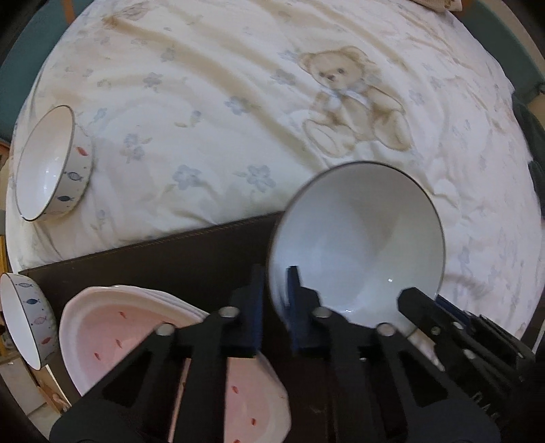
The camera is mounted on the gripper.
How far back from the lens is the spot at pixel 340,122?
Answer: 6.6 inches from the camera.
What's the depth to the pink plates at 112,327?
Answer: It's 4.3 inches away.
Point to a tilted white bowl, then give the depth in inches.
Answer: 354,239, 5.6 inches
